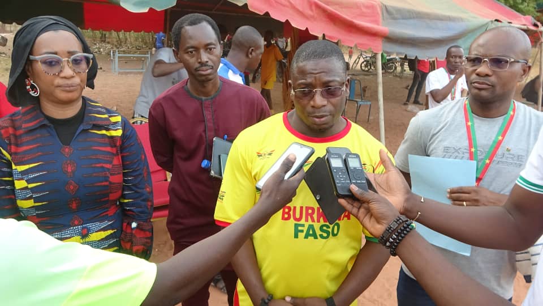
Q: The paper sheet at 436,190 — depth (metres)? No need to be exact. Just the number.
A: 1.22
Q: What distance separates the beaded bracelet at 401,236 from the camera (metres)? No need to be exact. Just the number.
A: 0.90
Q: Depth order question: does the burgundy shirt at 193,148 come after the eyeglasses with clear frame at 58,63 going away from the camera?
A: Yes.
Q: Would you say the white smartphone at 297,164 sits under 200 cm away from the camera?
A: Yes.
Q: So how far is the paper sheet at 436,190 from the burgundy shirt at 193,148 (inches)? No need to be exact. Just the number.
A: 29
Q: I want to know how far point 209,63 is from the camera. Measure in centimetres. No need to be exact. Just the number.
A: 152
